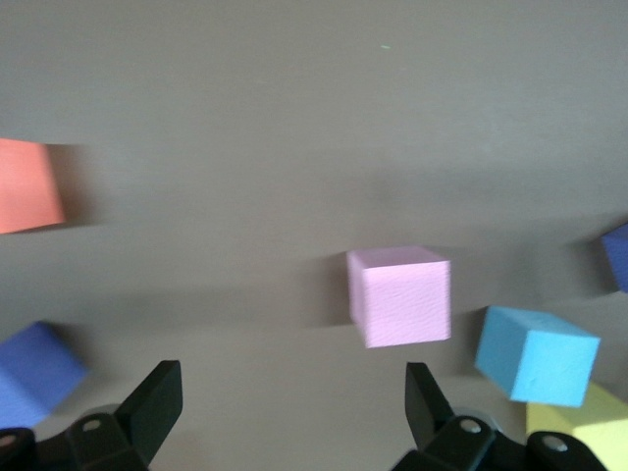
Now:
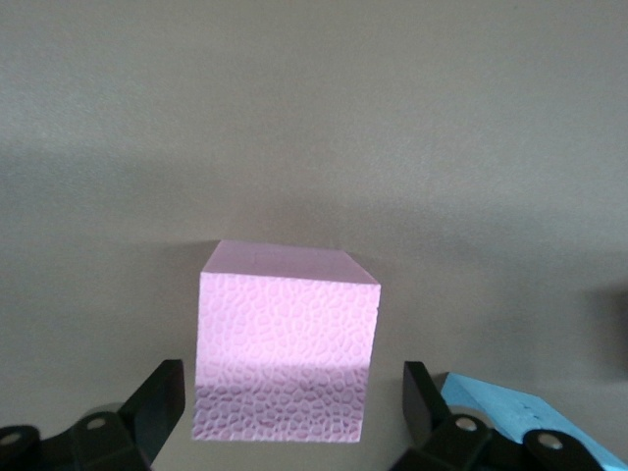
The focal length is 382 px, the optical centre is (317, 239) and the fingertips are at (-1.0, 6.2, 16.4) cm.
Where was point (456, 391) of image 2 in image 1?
[495, 315]
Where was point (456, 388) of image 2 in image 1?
[495, 314]
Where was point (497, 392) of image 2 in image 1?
[521, 312]
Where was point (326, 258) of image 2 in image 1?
[411, 251]
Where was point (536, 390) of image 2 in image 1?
[546, 308]
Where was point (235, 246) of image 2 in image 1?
[361, 253]
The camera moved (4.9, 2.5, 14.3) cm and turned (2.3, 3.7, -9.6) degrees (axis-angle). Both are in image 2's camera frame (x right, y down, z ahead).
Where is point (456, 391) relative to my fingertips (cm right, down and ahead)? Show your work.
Match in image 1: (495, 315)
Lens distortion: small
With the camera's turn undone = (495, 315) rotated by (-2.3, -3.7, 9.6) degrees = (452, 355)
Shift in y = 355 - 391 = -36 px
Pixels from centre = 355 - 239 = 116 px
Depth = (focal length · move down - pixels from centre · move ahead) / shift = (382 · 2.5 - 116 · 14.3) / (-36) = (955 - 1658.8) / (-36) = -703.8 / (-36) = 19.5 cm
Right of the camera = (x - centre x) · depth / focal length = (456 - 317) · 19.5 / 382 = 7.1 cm
Down from the camera = (y - centre y) · depth / focal length = (391 - 239) · 19.5 / 382 = 7.8 cm
Offset = (right, down, depth) - fingertips = (7.1, 7.8, 19.5) - (-1.0, 6.2, 16.4) = (8.1, 1.6, 3.1) cm
Between the fingers? no
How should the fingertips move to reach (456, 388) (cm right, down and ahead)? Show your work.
Match in image 1: (495, 314)
Lens distortion: small
With the camera's turn undone = (495, 314) rotated by (-2.3, -3.7, 9.6) degrees = (452, 354)
Shift in y = 354 - 388 = -34 px
Pixels from centre = 354 - 239 = 115 px
Depth = (focal length · move down - pixels from centre · move ahead) / shift = (382 · 2.5 - 115 · 14.3) / (-34) = (955 - 1644.5) / (-34) = -689.5 / (-34) = 20.3 cm
Right of the camera = (x - centre x) · depth / focal length = (456 - 317) · 20.3 / 382 = 7.4 cm
Down from the camera = (y - centre y) · depth / focal length = (388 - 239) · 20.3 / 382 = 7.9 cm
Offset = (right, down, depth) - fingertips = (7.4, 7.9, 20.3) - (-1.0, 6.2, 16.4) = (8.4, 1.7, 3.9) cm
Between the fingers? no
